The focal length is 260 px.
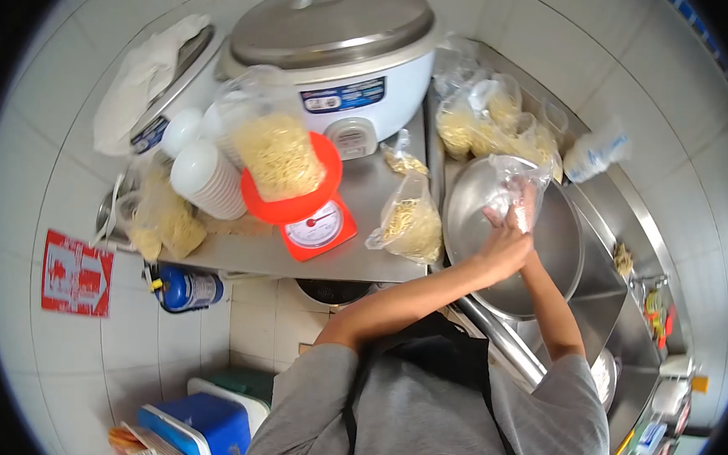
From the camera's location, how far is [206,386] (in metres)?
0.769

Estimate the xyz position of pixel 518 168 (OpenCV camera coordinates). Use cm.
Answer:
(26.6, -10.5, 37.6)

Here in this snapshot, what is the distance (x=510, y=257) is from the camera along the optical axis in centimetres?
30.0

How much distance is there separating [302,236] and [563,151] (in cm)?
69.5

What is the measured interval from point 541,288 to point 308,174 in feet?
1.322

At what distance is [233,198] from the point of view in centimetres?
45.8

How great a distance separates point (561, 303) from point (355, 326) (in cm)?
32.8

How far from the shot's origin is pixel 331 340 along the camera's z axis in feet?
0.907

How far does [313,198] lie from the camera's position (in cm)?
37.4

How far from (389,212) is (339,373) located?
0.216 metres

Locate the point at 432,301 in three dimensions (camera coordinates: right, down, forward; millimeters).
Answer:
(83, 90, 296)

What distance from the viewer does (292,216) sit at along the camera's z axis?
0.364 meters

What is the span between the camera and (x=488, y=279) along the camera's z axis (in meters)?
0.296

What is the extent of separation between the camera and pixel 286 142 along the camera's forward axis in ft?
0.993

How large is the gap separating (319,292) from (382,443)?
35.63 inches

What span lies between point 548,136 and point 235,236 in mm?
802

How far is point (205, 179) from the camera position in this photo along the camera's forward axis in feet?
1.206

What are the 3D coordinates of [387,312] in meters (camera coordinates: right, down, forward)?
(0.027, 0.100, 0.290)
